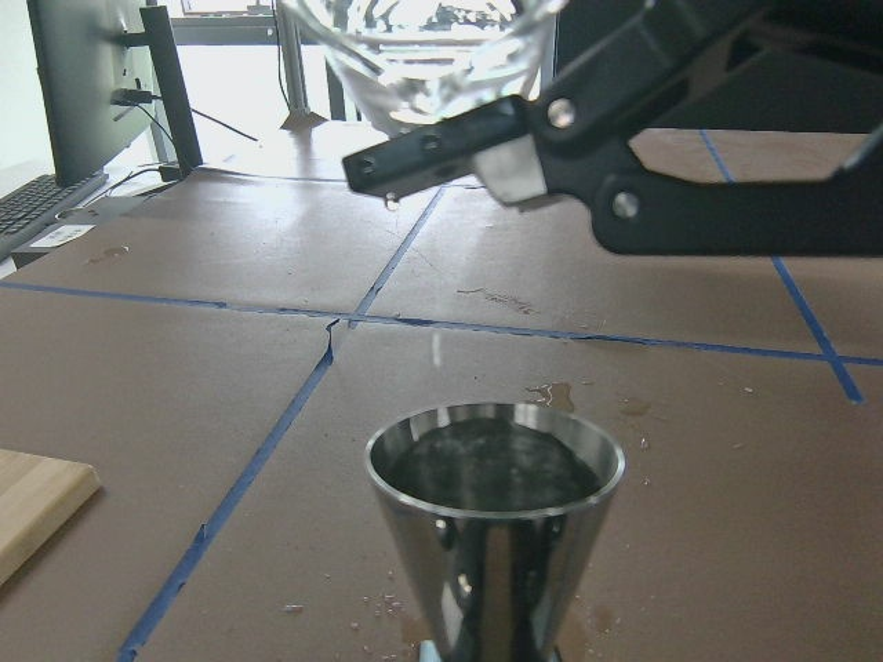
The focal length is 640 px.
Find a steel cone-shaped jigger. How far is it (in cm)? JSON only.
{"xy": [494, 493], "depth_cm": 14.2}
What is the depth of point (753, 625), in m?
0.310
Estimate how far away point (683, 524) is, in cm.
36.5
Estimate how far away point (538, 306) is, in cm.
59.8
